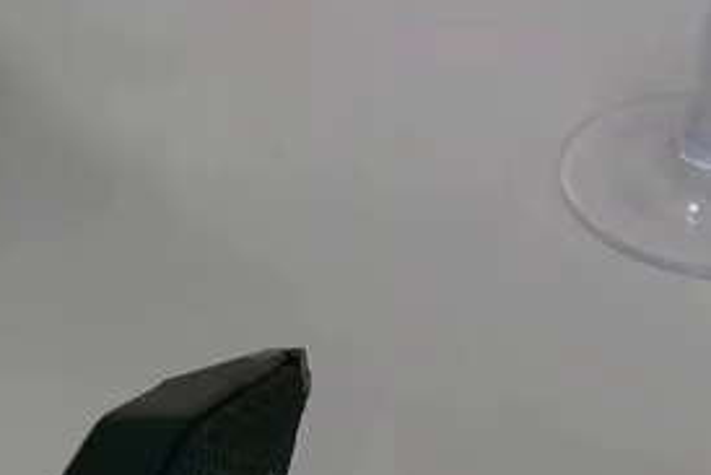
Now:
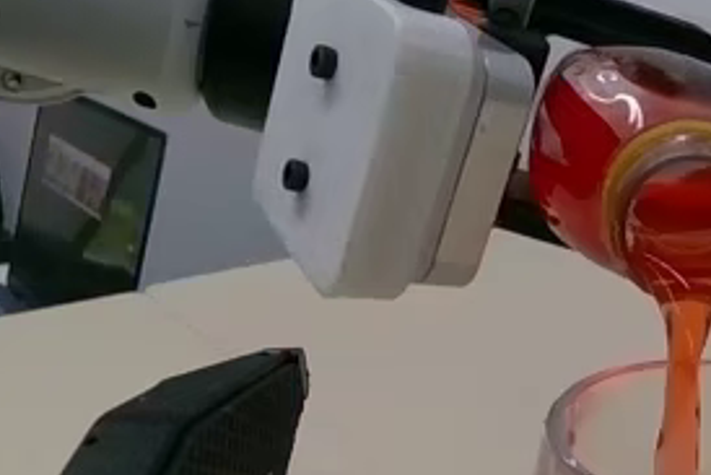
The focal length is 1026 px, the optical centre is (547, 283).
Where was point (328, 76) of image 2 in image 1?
out of view
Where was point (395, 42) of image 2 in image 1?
out of view
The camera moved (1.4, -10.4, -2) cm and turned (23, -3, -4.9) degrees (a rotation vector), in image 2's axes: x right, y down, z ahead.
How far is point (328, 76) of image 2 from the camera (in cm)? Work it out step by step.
Match in image 1: out of view, so can't triangulate
Depth by eye ≈ 17.7 cm
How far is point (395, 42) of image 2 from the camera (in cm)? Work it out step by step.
Match in image 1: out of view, so can't triangulate
Depth by eye ≈ 16.4 cm
